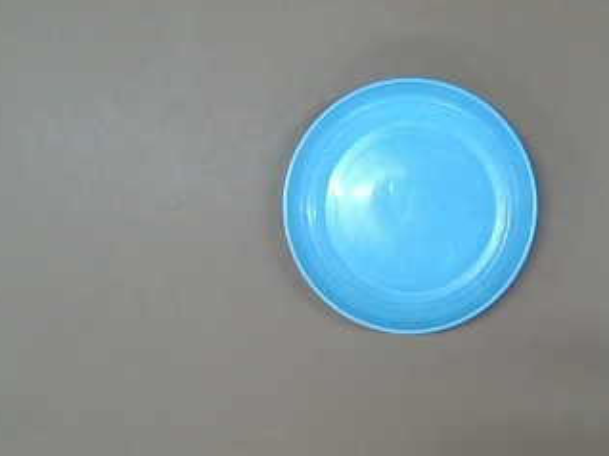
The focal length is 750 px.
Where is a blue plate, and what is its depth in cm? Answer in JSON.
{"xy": [408, 192], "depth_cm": 59.8}
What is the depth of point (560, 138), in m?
0.598
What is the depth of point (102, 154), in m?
0.611
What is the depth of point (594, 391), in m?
0.618
